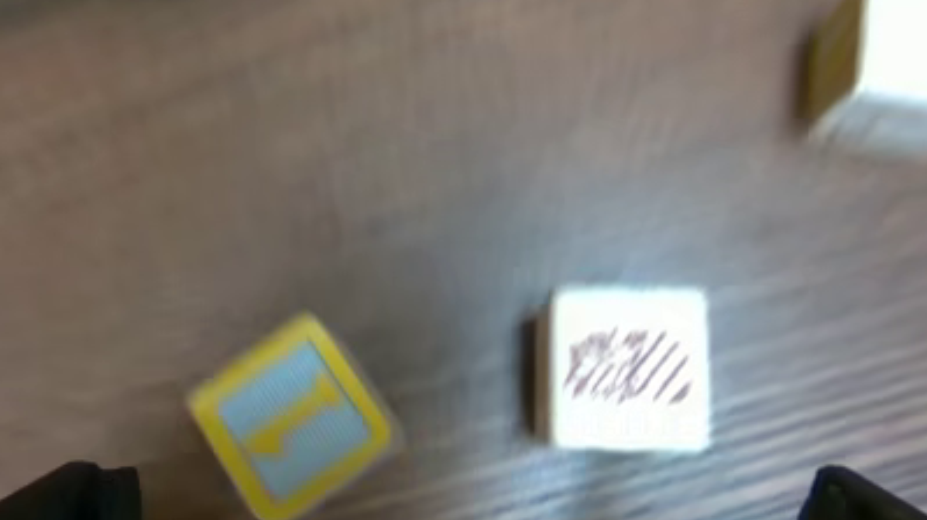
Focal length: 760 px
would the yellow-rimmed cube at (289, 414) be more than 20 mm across Yep.
